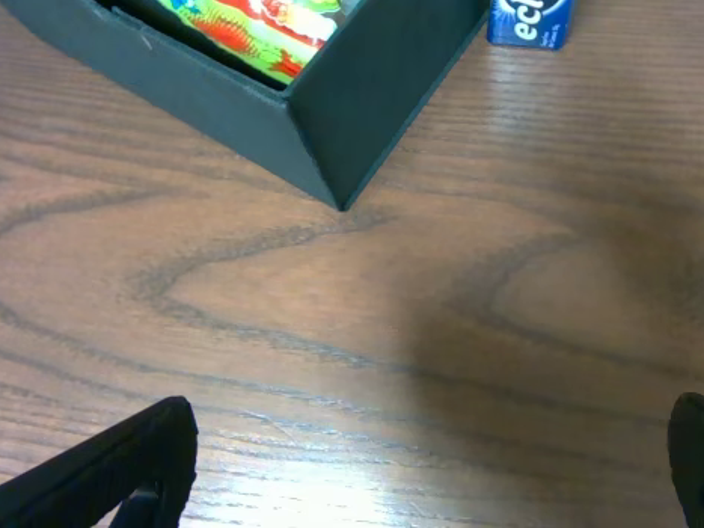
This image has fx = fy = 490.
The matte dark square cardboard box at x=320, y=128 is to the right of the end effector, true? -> no
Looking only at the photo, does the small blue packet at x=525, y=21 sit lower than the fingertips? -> no
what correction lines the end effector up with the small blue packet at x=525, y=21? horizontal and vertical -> 1.8 in to the right, 3.0 in up
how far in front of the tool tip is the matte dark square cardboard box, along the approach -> 4.1 in
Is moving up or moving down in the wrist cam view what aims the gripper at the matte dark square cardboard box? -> up
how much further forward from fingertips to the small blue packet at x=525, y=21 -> 7.2 in
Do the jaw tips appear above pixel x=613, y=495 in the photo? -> yes
